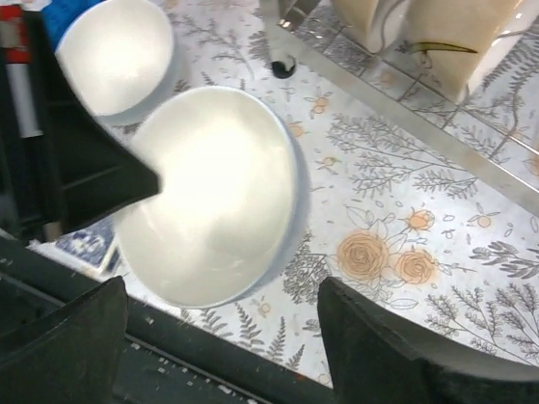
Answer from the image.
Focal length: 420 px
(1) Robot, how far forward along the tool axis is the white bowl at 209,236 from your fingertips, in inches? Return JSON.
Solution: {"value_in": 3.3}
